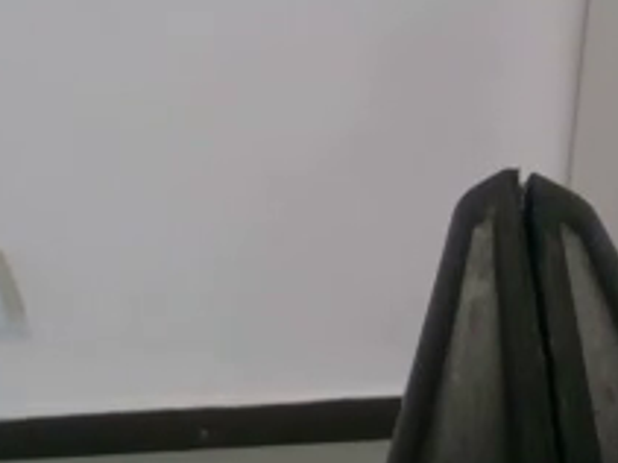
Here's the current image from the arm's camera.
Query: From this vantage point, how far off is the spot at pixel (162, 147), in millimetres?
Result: 934 mm.
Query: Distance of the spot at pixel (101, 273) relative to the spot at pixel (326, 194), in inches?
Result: 10.3 in.
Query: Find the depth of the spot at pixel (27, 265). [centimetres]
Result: 103.6 cm.
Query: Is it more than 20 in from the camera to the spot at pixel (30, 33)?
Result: Yes.
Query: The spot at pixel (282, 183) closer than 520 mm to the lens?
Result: No.
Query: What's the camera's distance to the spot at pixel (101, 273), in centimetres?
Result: 104.4 cm.
